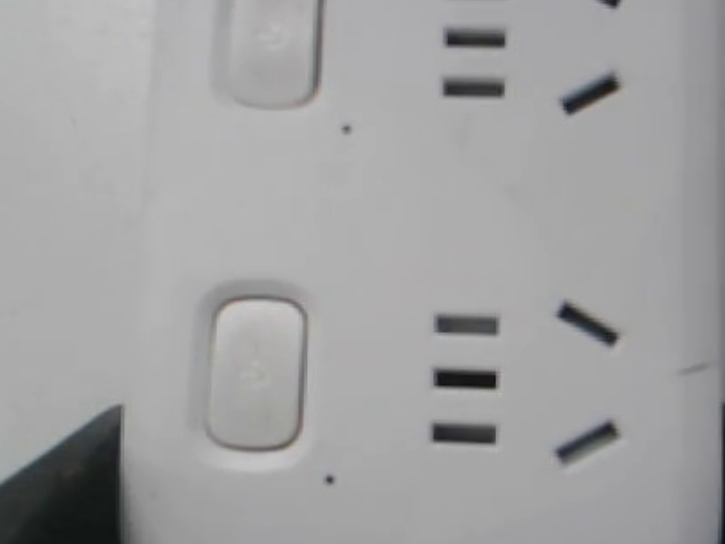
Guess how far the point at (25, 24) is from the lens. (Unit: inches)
About 5.6 inches.
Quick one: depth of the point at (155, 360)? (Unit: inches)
About 4.0 inches.
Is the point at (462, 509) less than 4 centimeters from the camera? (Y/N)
N.
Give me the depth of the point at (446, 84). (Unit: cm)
About 10.4 centimeters.
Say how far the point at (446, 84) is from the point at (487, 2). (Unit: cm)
About 1.1 centimeters.
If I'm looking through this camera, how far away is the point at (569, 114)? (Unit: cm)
About 10.1 centimeters.
